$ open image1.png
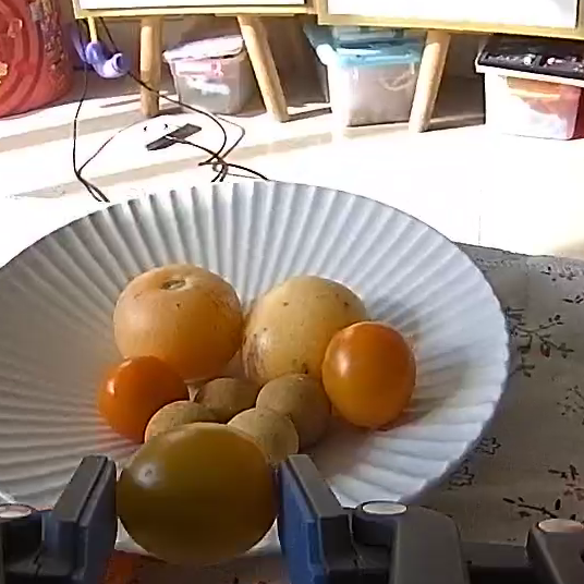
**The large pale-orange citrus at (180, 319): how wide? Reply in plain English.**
I'd say 5.0 cm.

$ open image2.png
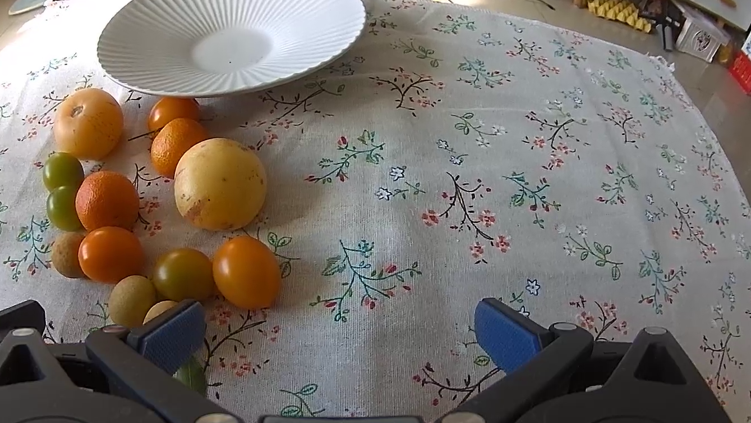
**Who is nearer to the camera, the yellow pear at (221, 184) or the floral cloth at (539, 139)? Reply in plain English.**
I'd say the yellow pear.

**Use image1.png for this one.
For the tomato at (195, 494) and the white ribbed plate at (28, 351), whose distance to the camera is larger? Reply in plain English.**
Farther: the white ribbed plate

